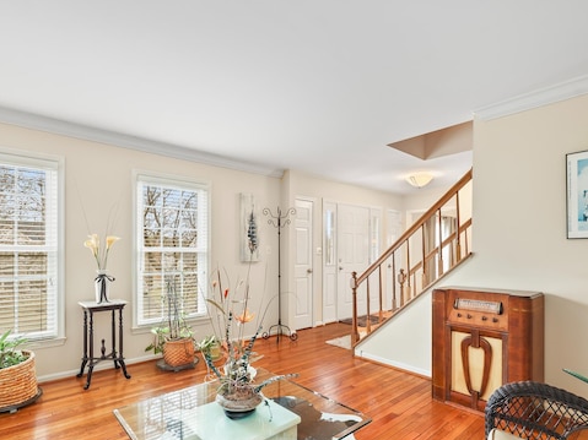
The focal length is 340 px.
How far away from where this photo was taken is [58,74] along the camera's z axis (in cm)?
244

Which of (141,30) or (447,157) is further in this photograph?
(447,157)

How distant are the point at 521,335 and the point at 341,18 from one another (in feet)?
8.06

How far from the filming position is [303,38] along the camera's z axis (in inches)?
83.0

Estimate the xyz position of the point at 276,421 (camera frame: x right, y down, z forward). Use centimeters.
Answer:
(-9, 99, 162)

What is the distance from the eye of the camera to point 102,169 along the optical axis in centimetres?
362

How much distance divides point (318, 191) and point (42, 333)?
413 cm

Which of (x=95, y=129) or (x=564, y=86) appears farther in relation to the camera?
(x=95, y=129)

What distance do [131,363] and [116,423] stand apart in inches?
54.6

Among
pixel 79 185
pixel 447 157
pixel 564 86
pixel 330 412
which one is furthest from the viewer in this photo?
pixel 447 157

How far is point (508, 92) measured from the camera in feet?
9.31

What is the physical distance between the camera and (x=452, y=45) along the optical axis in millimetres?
2212

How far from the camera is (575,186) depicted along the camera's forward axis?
2.67 meters

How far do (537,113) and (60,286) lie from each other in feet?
15.0

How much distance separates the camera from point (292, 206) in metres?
5.27

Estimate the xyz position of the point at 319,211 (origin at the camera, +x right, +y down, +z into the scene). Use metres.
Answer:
(0.42, -0.13, 5.74)

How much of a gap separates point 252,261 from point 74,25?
11.4 ft

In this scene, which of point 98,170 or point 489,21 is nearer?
point 489,21

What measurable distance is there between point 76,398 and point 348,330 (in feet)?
12.5

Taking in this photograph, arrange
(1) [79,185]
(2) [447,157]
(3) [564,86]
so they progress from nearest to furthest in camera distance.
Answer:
(3) [564,86] < (1) [79,185] < (2) [447,157]

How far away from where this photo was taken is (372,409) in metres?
2.69

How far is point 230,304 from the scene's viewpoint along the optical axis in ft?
14.9

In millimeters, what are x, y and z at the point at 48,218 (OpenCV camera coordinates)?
(-2417, -6, 3273)
